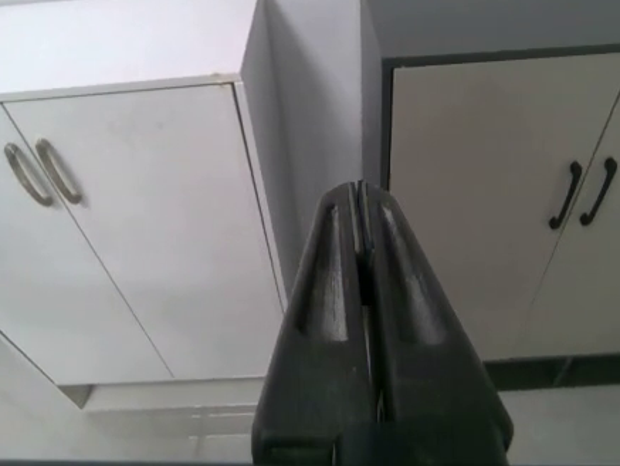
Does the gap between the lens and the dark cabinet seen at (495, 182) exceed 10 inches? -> Yes
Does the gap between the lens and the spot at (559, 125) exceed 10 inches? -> Yes
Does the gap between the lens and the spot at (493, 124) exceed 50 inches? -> No
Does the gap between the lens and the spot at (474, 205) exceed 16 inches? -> Yes
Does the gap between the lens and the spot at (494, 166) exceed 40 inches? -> No
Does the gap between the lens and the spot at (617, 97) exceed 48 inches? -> No
